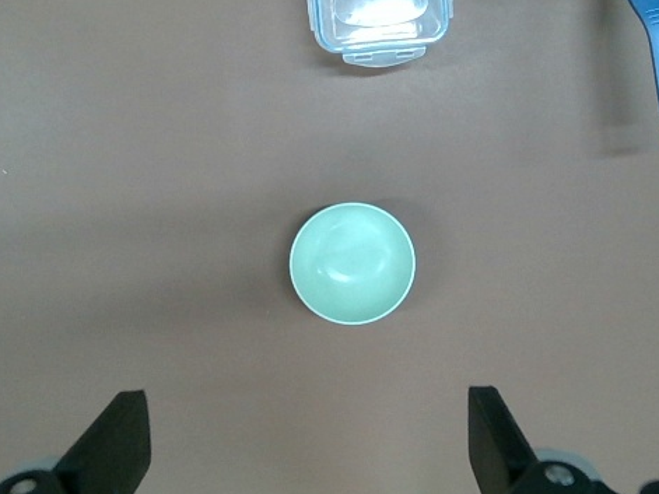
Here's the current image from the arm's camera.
Q1. How wide is the green bowl at (351,260), so I know how far to open the claw? Measure in centimeters. No need to be exact.
A1. Around 14 centimetres

Q2. Please tell me the depth of the green bowl at (351,260) as seen from the camera. Measure in centimeters. No need to be exact.
A2. Around 62 centimetres

